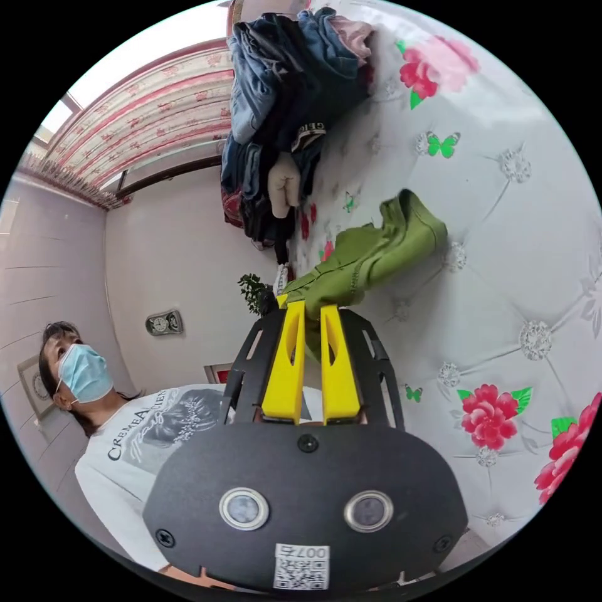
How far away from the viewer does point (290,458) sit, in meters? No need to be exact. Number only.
0.04
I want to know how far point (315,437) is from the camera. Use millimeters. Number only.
46
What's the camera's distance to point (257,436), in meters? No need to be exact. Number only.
0.05
